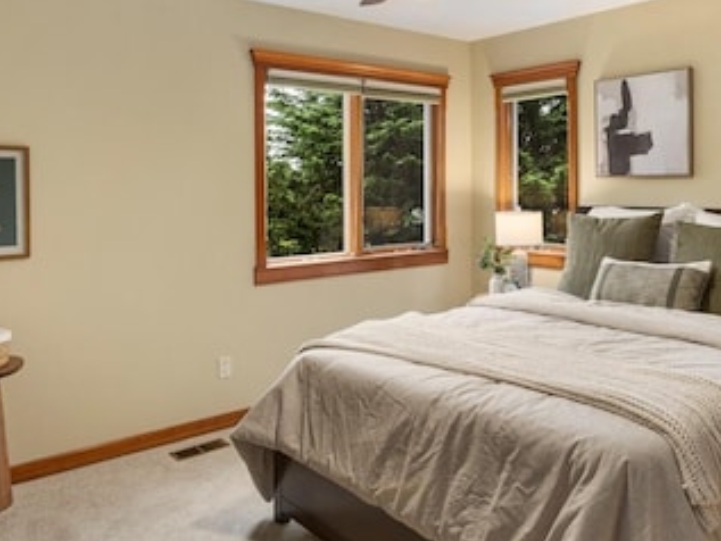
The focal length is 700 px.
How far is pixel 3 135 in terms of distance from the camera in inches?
131

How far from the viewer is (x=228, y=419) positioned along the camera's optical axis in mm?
4181

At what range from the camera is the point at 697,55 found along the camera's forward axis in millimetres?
3686

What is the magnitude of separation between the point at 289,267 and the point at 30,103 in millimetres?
1668

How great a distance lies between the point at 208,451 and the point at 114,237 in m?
1.20

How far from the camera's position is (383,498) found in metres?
2.33

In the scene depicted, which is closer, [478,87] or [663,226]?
[663,226]

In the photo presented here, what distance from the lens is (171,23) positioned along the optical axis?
12.2ft

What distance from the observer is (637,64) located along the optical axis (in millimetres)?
3988

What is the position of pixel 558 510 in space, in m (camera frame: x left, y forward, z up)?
(-0.51, 1.84, -0.60)

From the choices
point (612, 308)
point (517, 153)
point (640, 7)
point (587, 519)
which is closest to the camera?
point (587, 519)

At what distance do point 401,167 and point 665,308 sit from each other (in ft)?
7.51

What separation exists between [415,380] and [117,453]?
2.05m

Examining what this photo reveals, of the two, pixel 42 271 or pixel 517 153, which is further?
pixel 517 153

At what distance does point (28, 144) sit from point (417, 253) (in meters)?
2.53

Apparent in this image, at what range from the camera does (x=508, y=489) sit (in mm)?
1958

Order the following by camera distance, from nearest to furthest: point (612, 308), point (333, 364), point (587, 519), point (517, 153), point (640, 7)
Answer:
point (587, 519)
point (333, 364)
point (612, 308)
point (640, 7)
point (517, 153)

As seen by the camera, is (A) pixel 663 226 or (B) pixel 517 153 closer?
(A) pixel 663 226

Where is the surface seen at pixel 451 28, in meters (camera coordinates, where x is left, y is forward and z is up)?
(-0.63, 4.64, 1.67)

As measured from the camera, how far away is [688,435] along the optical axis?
185 cm

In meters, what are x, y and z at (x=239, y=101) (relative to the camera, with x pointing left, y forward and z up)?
(0.68, 4.01, 0.99)

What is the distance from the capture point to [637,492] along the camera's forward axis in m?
1.71

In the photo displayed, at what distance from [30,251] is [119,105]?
83cm
